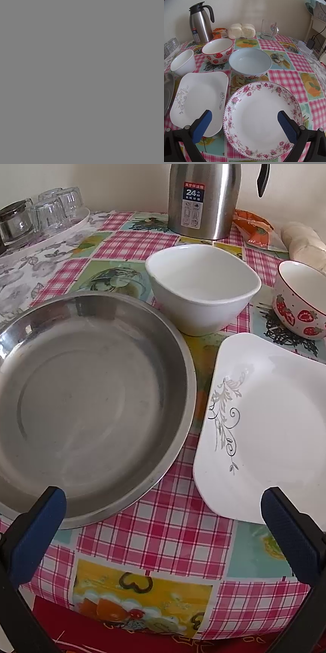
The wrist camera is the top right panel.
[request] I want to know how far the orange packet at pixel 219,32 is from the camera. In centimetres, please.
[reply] 37.4 cm
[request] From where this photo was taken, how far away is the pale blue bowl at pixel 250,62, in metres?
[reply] 0.234 m
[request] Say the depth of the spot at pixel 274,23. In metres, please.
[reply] 0.314 m
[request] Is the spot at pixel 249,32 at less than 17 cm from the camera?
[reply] No
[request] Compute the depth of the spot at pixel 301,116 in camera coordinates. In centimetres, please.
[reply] 13.5 cm
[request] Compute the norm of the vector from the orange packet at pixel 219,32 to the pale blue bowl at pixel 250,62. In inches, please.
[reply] 12.3 in
